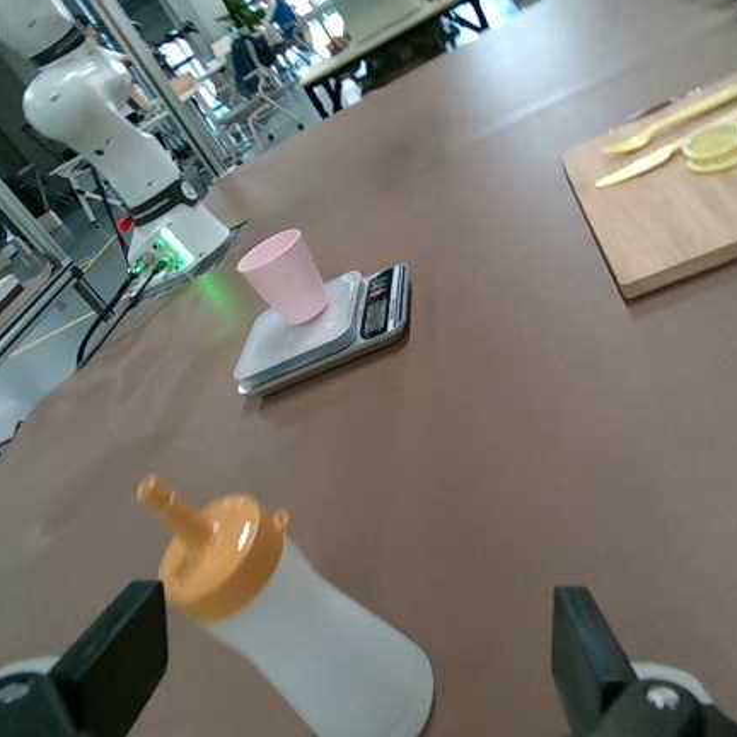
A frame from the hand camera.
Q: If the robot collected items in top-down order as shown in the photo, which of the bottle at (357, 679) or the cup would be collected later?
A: the bottle
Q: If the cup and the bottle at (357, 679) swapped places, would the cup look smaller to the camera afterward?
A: no
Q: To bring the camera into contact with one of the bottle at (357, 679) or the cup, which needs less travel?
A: the bottle
